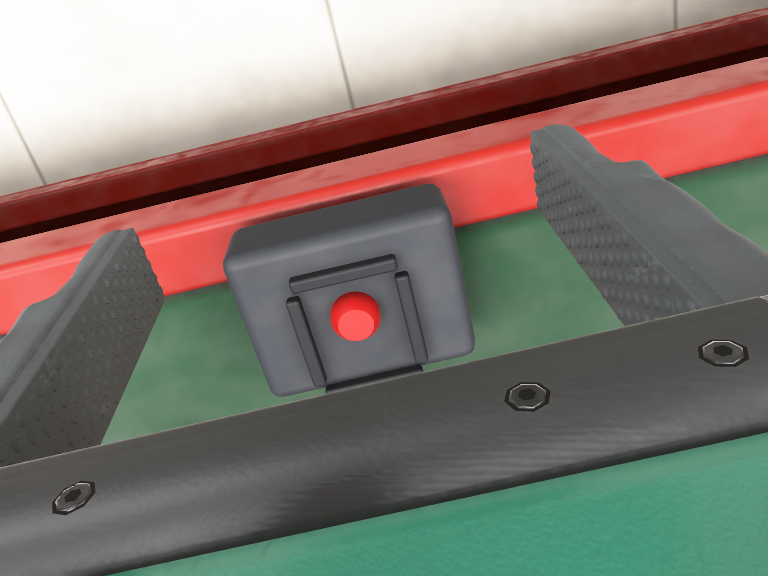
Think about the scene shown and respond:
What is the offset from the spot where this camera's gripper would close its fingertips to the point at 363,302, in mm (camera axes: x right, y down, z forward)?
(1, 28, 176)

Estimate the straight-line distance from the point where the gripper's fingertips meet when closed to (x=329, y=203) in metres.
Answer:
0.225

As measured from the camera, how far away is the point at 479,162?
40.0 cm

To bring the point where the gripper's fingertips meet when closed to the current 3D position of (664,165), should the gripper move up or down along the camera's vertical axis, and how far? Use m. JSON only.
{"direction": "up", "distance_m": 0.057}

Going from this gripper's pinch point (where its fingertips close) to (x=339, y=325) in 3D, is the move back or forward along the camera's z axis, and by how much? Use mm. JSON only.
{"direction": "forward", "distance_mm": 177}

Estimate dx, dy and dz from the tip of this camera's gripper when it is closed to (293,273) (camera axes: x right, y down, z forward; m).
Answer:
(-0.037, 0.012, 0.176)

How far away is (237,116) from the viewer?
120.2 cm

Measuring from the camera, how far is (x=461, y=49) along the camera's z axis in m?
1.173

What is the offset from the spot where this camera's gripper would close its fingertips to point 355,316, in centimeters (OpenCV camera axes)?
(-0.3, 3.5, 17.5)

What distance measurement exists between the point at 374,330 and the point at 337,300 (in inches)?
1.05

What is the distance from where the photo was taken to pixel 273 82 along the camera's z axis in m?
1.178

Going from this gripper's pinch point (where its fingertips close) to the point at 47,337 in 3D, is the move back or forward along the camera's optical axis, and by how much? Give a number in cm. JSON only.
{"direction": "back", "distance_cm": 5.1}

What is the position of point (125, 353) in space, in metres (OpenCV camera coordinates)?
(-0.062, 0.016, 0.158)

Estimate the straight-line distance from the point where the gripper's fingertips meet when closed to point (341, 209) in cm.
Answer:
19.8

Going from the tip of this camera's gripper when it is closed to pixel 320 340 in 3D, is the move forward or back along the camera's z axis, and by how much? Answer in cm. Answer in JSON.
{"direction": "forward", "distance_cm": 19.7}

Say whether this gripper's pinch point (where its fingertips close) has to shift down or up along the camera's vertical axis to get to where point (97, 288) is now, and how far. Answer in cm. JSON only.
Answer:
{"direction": "down", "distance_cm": 2.0}

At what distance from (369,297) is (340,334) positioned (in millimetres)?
26

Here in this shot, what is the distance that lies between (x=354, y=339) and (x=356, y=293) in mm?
26

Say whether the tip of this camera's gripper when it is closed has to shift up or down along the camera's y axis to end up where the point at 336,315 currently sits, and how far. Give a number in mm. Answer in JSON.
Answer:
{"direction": "down", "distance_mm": 35}

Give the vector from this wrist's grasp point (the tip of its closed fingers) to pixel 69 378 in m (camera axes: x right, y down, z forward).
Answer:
(-0.050, 0.038, -0.054)
